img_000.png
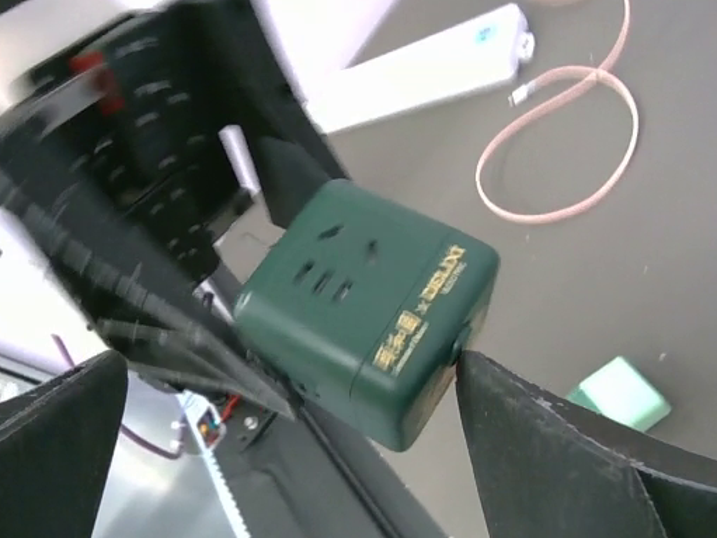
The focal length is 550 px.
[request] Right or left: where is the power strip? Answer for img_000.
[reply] right
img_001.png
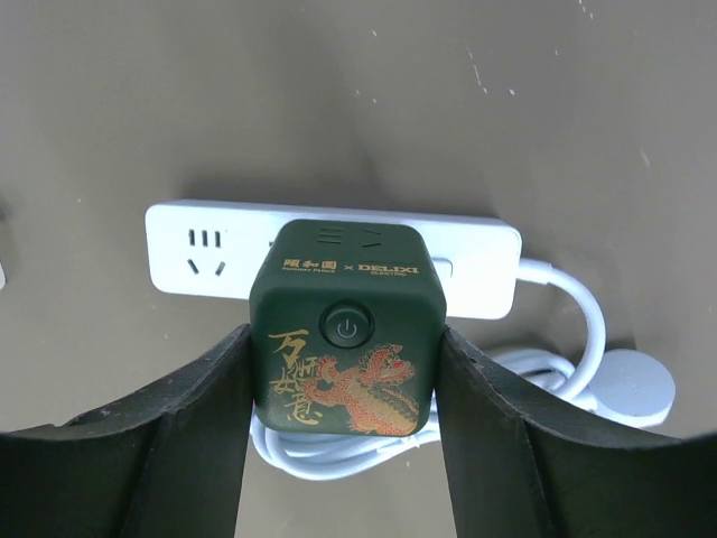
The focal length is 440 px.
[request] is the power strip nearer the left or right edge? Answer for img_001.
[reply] left
